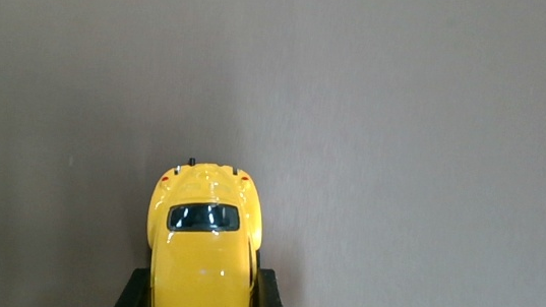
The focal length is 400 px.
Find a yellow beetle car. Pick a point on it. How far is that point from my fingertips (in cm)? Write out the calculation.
Where the fingertips would meet: at (203, 290), depth ≈ 16.4 cm
Yellow beetle car: at (205, 231), depth ≈ 13.7 cm
Ahead = object depth - fingertip depth = 13.7 - 16.4 = -2.7 cm
Right of the fingertips ≈ 0.3 cm
Down from the fingertips ≈ -3.1 cm
Straight-line distance = sqrt(ahead^2 + right^2 + down^2) = sqrt((-2.7)^2 + 0.3^2 + (-3.1)^2) = 4.1 cm
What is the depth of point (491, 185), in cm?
17.7
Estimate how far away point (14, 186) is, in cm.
17.3
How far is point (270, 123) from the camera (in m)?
0.178
